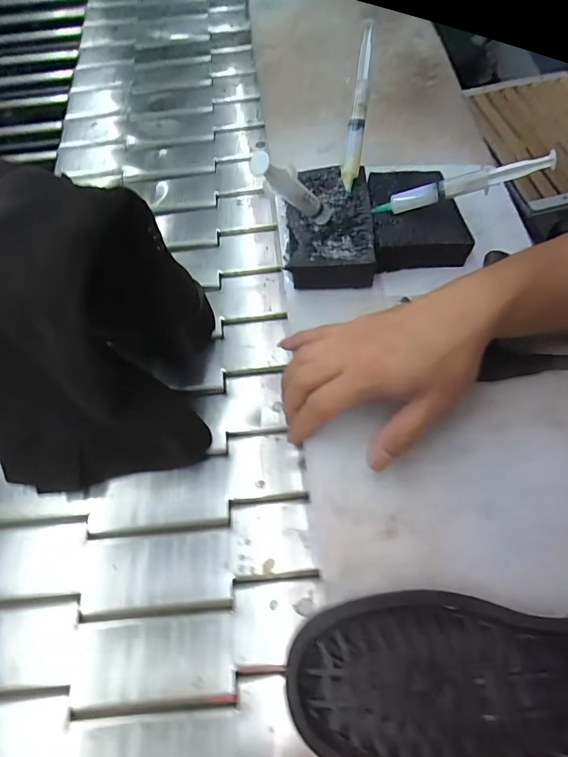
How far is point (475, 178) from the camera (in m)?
0.358
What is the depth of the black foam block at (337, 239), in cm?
39.9
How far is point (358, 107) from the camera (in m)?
0.381
